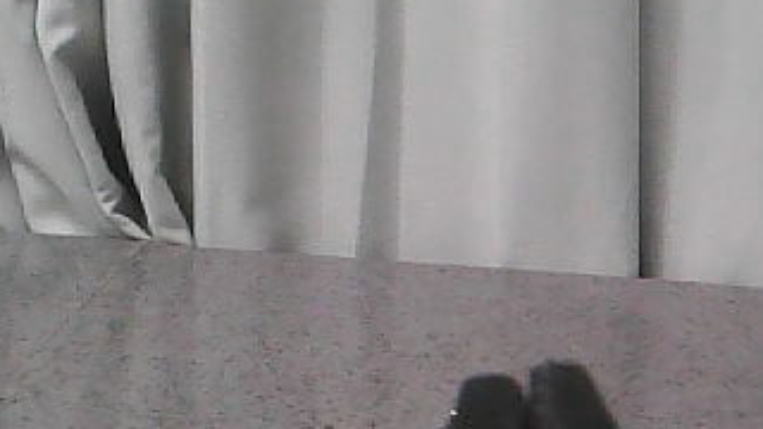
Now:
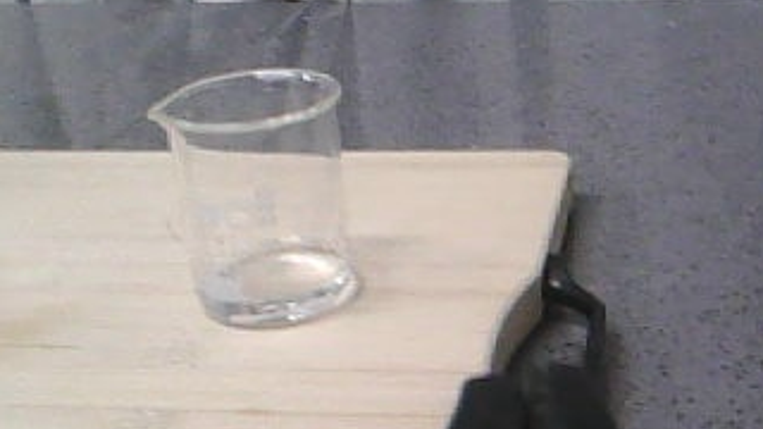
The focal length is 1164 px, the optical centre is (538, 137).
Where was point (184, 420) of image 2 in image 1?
out of view
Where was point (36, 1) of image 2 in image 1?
out of view
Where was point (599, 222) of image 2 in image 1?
out of view
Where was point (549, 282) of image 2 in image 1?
out of view
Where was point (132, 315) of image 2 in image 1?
out of view
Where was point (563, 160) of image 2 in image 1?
out of view
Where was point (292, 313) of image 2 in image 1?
out of view
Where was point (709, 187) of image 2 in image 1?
out of view
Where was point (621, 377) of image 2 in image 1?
out of view
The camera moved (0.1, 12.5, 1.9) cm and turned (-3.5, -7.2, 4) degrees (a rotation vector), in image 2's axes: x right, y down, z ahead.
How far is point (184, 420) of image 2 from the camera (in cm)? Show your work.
In image 1: out of view, so can't triangulate
Estimated depth: about 27.8 cm
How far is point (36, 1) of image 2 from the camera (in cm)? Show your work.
In image 1: out of view, so can't triangulate
Estimated depth: about 81.5 cm
